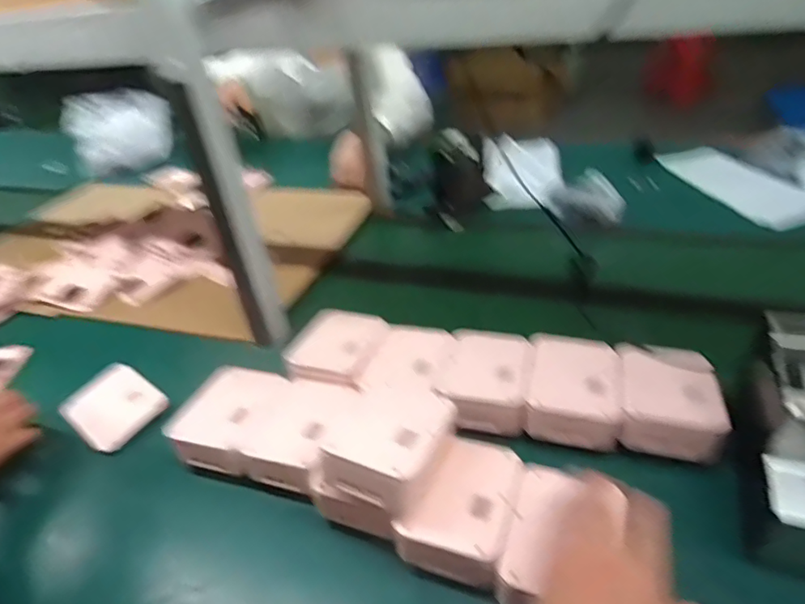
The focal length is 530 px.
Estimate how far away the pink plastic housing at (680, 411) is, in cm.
58.9
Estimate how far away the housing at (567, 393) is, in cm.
61.8
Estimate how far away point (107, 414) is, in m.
0.711
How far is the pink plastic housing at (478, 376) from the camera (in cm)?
64.3
